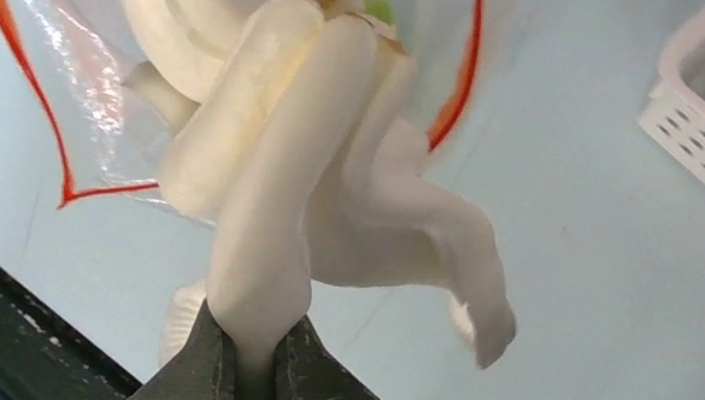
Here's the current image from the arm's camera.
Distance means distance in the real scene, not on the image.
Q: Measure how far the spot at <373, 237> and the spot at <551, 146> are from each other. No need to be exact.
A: roughly 28 cm
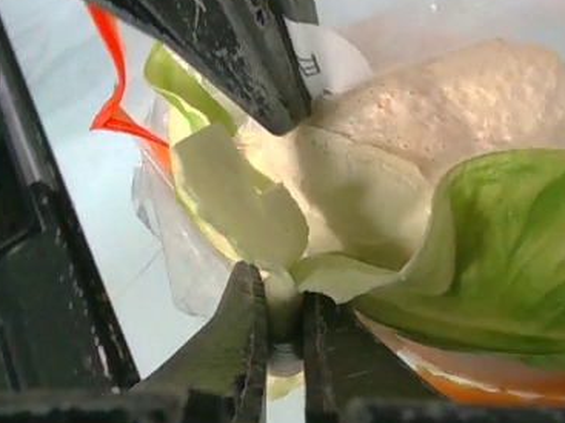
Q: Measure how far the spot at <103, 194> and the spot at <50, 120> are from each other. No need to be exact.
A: roughly 9 cm
